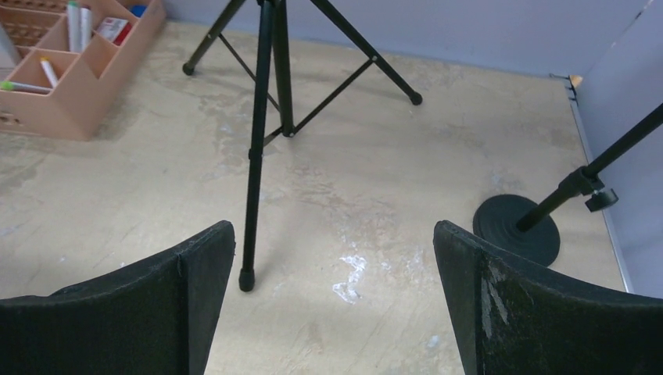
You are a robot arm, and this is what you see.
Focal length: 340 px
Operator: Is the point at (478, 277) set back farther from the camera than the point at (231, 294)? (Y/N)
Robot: N
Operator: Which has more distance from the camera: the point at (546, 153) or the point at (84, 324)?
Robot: the point at (546, 153)
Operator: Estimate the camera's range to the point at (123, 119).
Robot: 51.5 centimetres
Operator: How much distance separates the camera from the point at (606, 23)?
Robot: 56.6 centimetres
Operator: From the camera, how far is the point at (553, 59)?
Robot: 63.2 centimetres
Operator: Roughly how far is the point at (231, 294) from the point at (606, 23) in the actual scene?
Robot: 72.6 centimetres
